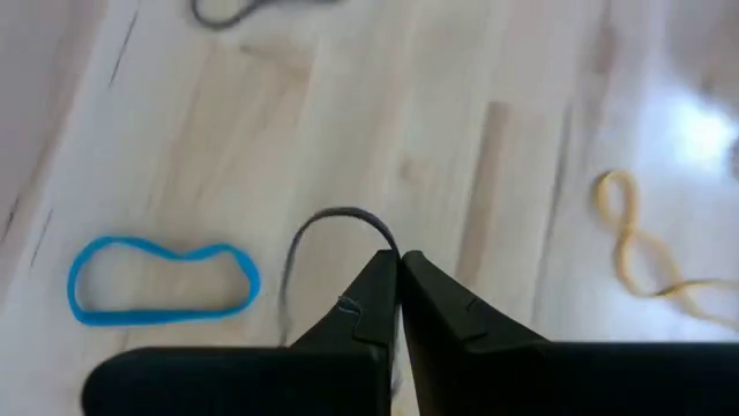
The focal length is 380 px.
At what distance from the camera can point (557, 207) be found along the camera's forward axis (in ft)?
0.619

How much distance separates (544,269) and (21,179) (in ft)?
0.761

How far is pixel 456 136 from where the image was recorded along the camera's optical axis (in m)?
0.182

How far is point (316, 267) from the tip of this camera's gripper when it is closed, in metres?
0.066

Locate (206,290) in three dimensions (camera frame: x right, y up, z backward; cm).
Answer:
(-6.8, -3.6, -15.6)

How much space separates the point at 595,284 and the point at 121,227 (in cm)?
22.1

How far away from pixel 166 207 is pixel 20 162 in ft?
0.191

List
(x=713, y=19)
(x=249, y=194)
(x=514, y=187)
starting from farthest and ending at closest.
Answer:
(x=713, y=19), (x=514, y=187), (x=249, y=194)

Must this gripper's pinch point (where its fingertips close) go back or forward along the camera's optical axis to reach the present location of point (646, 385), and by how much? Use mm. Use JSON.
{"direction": "back", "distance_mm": 73}

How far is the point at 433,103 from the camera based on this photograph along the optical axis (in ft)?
0.596

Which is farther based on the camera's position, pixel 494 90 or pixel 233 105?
pixel 494 90

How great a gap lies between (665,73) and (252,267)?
0.798ft

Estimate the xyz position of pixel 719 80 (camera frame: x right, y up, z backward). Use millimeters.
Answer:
(203, 72, -214)

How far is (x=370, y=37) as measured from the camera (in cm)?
17.9

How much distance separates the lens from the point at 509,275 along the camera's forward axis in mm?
181

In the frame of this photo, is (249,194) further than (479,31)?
No

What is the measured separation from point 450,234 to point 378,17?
0.110m

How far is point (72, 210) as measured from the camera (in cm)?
15.0

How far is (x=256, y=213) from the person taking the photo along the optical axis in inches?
6.41

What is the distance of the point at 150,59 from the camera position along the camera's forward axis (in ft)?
0.526

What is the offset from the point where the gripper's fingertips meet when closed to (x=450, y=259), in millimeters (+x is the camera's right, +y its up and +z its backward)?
(28, -7, -67)

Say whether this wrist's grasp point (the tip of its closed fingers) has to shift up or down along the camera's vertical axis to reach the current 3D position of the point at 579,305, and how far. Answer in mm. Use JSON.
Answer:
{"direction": "down", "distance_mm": 32}

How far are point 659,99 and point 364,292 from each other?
22.1 centimetres

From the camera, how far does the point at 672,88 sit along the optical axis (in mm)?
208

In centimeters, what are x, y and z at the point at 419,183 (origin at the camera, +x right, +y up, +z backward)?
(2.4, 1.0, -17.7)

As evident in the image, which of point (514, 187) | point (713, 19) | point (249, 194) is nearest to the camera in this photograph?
point (249, 194)

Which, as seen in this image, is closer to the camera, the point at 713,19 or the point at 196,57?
the point at 196,57
